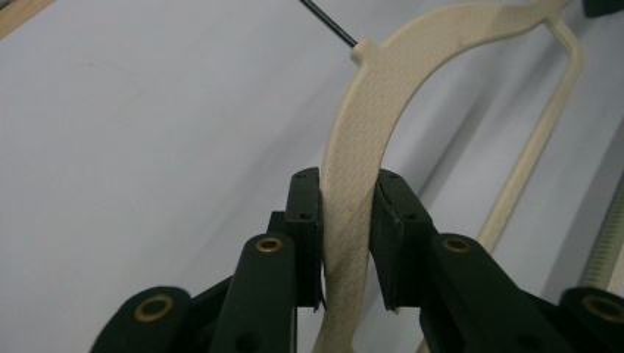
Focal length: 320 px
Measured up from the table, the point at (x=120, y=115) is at 0.0 cm.
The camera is 14.6 cm above the table.
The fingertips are 4.1 cm off the table.
